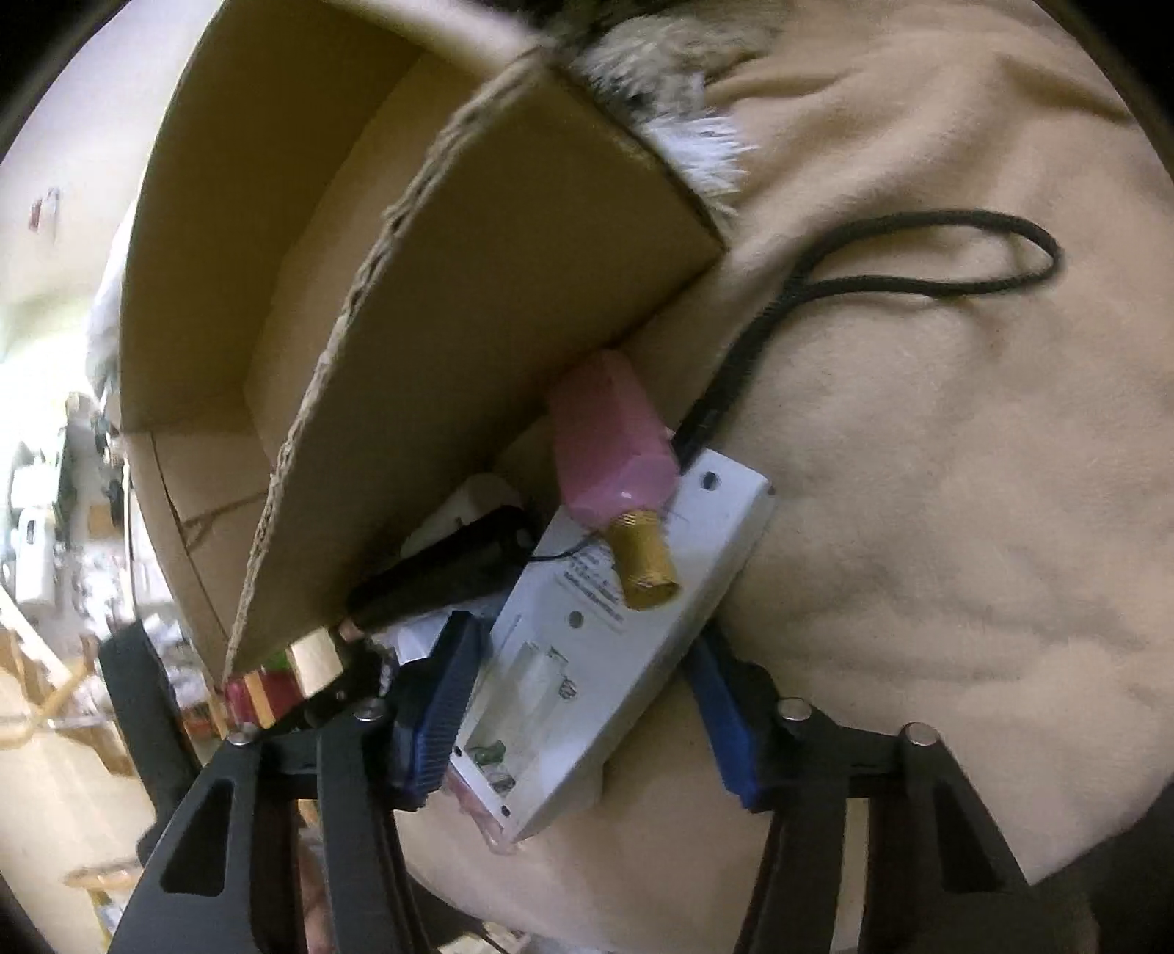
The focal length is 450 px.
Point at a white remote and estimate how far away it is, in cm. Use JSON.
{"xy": [602, 646], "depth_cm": 10.4}
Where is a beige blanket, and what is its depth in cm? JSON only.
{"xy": [918, 514], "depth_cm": 7.9}
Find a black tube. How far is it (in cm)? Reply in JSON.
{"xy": [448, 566], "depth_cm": 12.8}
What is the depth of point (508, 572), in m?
0.122
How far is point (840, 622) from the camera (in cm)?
9.2
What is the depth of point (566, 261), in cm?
6.0
